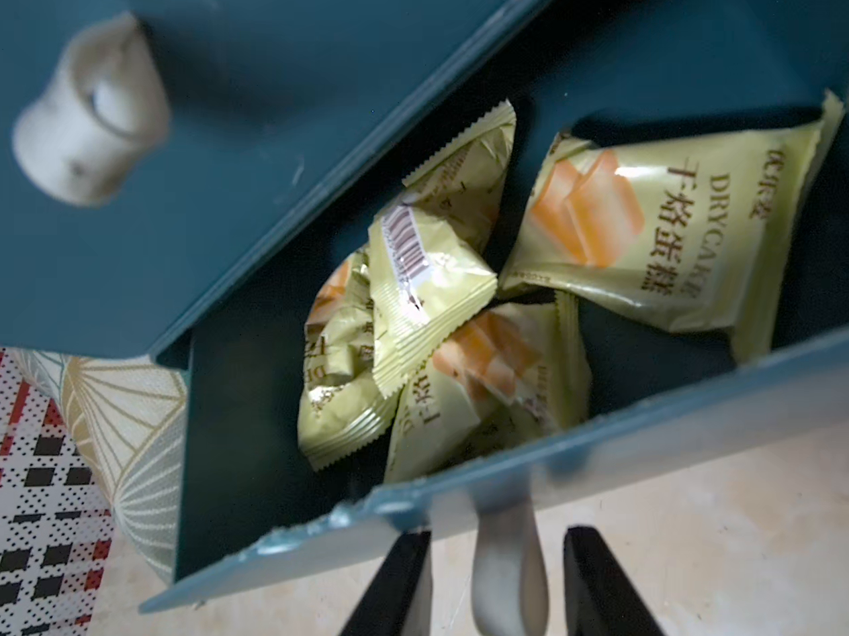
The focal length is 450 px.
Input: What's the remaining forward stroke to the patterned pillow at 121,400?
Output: 5.0 inches
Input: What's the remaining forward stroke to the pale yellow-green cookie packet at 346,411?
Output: 2.1 inches
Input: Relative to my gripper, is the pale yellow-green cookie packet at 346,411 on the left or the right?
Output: Left
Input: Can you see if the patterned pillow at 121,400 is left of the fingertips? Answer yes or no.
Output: Yes
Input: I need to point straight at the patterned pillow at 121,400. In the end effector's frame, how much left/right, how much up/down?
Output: Left 7.7 inches, then down 2.3 inches
